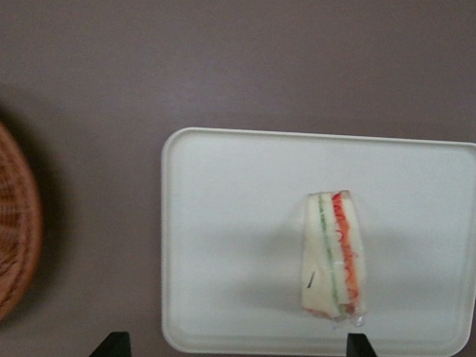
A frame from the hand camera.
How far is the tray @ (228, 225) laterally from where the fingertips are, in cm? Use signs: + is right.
-3.4
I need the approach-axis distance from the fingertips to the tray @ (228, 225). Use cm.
26.9
